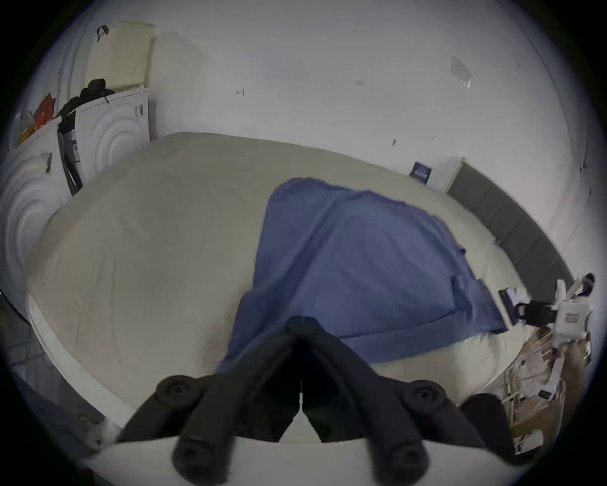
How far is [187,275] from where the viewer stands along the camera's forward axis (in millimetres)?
224

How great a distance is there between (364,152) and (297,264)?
1.020 meters

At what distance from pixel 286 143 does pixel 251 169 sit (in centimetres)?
51.7

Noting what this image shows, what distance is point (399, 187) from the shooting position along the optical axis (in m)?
0.742

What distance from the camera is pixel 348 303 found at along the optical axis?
0.247 m

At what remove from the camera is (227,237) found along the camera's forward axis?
0.292 m

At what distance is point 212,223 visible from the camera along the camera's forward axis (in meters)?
0.309

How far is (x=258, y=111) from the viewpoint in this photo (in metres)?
0.820

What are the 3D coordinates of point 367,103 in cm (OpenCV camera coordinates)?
(36.7, -80.7, 78.4)

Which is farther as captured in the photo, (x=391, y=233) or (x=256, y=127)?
(x=256, y=127)

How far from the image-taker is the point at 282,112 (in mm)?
833

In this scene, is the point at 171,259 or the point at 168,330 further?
the point at 171,259

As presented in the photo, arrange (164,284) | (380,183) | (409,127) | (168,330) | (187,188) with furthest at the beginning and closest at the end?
(409,127) > (380,183) > (187,188) > (164,284) > (168,330)

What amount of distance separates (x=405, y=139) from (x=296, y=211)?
105.3cm

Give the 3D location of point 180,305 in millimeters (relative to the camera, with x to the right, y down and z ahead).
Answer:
(-162, 81, 192)

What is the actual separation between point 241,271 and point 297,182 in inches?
12.23

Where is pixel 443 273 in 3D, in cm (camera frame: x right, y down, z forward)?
(33.9, 7.1, 34.7)

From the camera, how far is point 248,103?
78.1cm

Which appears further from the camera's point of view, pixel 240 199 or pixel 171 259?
pixel 240 199

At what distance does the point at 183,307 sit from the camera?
191 mm

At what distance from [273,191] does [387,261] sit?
309 mm

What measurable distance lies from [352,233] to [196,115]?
116.1 cm

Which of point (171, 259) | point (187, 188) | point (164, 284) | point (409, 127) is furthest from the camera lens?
point (409, 127)
